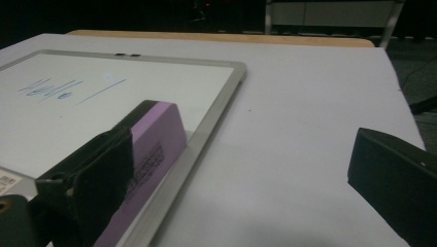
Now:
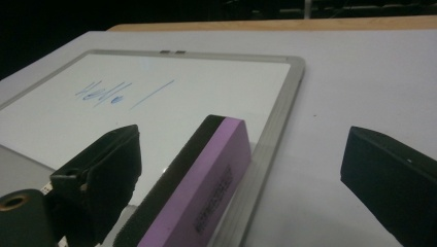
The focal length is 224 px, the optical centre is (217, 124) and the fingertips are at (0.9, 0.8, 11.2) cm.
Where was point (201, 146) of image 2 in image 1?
[132, 124]
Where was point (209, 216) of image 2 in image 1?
[137, 188]
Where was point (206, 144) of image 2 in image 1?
[137, 122]
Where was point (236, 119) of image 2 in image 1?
[168, 103]
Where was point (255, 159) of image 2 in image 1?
[190, 144]
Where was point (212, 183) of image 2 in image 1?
[140, 155]
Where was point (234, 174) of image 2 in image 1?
[166, 153]
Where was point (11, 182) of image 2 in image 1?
out of view
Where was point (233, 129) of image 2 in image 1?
[164, 109]
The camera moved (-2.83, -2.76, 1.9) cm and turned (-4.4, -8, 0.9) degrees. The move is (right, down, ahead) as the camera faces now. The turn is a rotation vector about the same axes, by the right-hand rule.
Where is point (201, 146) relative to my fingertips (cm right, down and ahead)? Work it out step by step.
Match in image 1: (132, 124)
Lens distortion: small
Without the rotation = (132, 124) rotated by (4.4, 8, -0.9) degrees = (166, 108)
Disparity in y = 108 - 146 = -38 px
Pixels from centre = 108 - 124 = -16 px
Depth = (focal length * move down - pixels from centre * move ahead) / disparity = (224 * (-2.76) - (-16) * 1.9) / (-38) = (-618.24 - (-30.4)) / (-38) = -587.84 / (-38) = 15.5 cm
Right of the camera = (x - centre x) * depth / focal length = (201 - 217) * 15.5 / 224 = -1.1 cm
Down from the camera = (y - centre y) * depth / focal length = (146 - 124) * 15.5 / 224 = 1.5 cm
From the fingertips = (right, down, depth) - fingertips = (-1.1, 1.5, 15.5) - (0.9, 0.8, 11.2) = (-2.0, 0.7, 4.3) cm
Is that point where the fingertips would close? no
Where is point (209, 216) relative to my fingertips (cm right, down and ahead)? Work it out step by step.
Match in image 1: (137, 188)
Lens distortion: small
Without the rotation = (137, 188) rotated by (4.4, 8, -0.9) degrees = (173, 169)
Disparity in y = 169 - 216 = -47 px
Pixels from centre = 169 - 124 = 45 px
Depth = (focal length * move down - pixels from centre * move ahead) / disparity = (224 * (-2.76) - 45 * 1.9) / (-47) = (-618.24 - 85.5) / (-47) = -703.74 / (-47) = 15.0 cm
Right of the camera = (x - centre x) * depth / focal length = (209 - 217) * 15.0 / 224 = -0.5 cm
Down from the camera = (y - centre y) * depth / focal length = (216 - 124) * 15.0 / 224 = 6.2 cm
From the fingertips = (right, down, depth) - fingertips = (-0.5, 6.2, 15.0) - (0.9, 0.8, 11.2) = (-1.4, 5.4, 3.8) cm
Is that point where the fingertips would close? no
